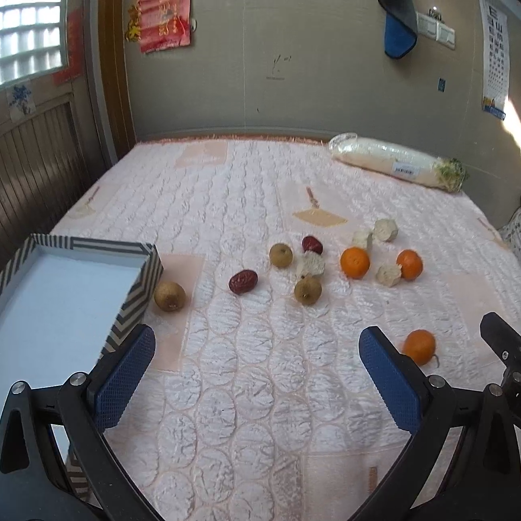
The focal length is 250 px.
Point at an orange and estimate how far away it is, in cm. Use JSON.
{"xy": [354, 259], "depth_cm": 23.7}
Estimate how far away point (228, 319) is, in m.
0.21
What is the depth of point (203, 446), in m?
0.14
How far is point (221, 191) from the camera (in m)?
0.37
